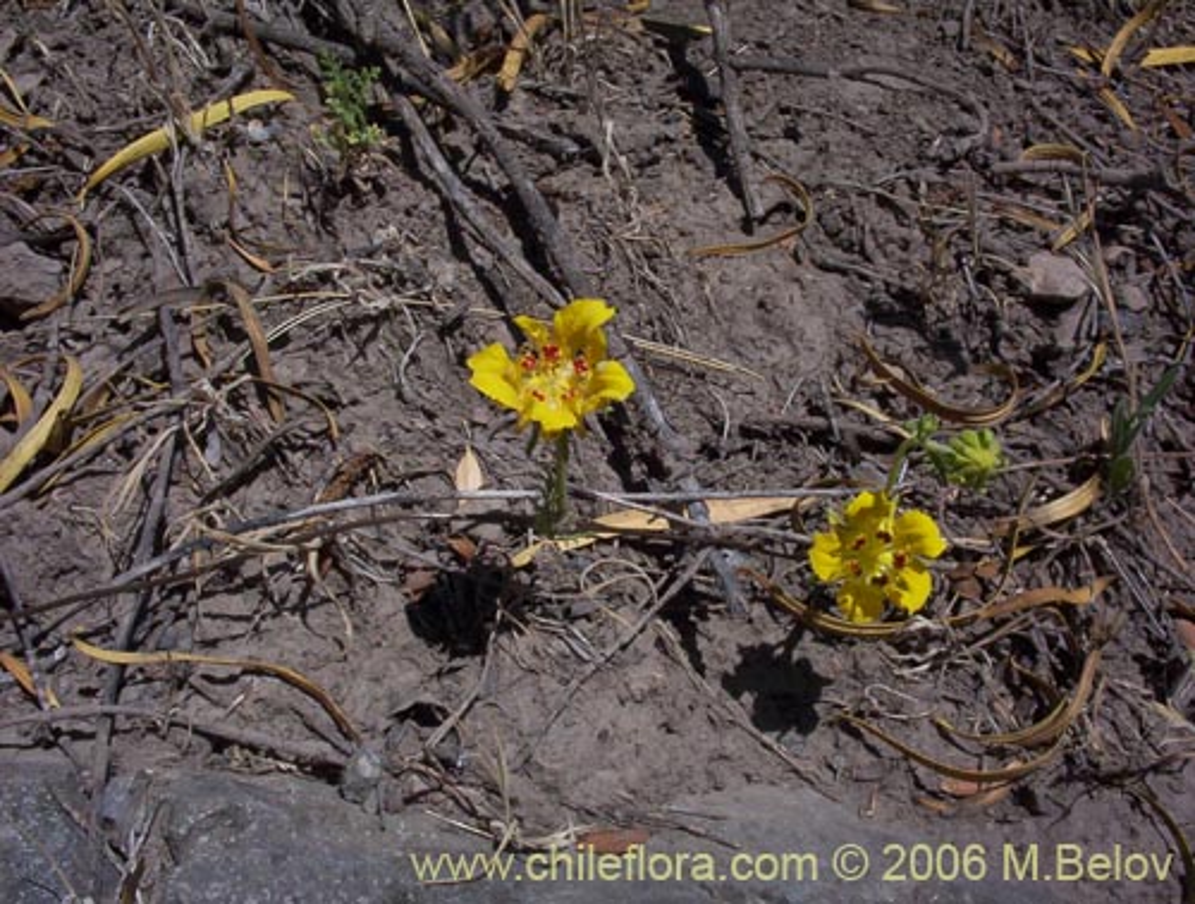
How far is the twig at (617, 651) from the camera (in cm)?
47.7
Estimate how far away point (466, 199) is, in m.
0.63
